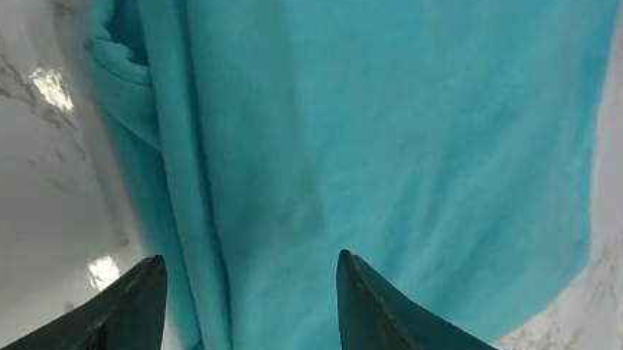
Lateral offset, tool tip to the turquoise cloth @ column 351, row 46? Use millimetres.

28 to the right

Along the tool's pointing axis, how far past the tip is the turquoise cloth? Use millimetres. Digits only.

50

